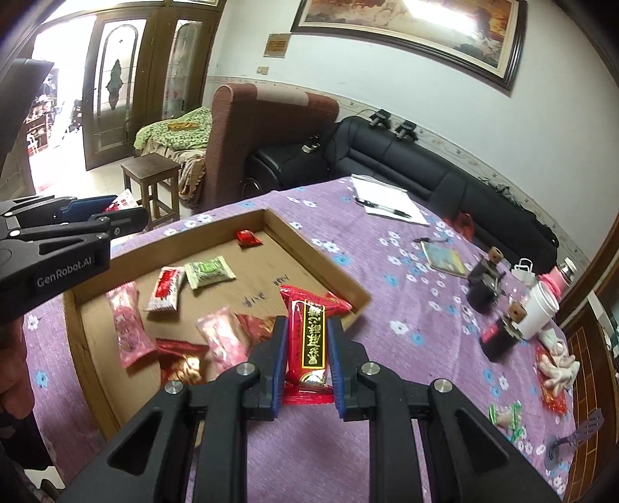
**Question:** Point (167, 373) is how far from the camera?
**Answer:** 0.159m, roughly.

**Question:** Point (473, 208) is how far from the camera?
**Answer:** 1.132m, roughly.

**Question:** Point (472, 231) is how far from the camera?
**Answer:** 0.968m, roughly.

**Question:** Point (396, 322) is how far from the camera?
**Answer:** 0.295m, roughly.

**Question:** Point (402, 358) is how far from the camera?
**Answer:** 0.254m, roughly.

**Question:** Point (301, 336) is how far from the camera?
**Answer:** 0.112m, roughly.

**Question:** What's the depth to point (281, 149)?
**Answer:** I'd estimate 1.355m.

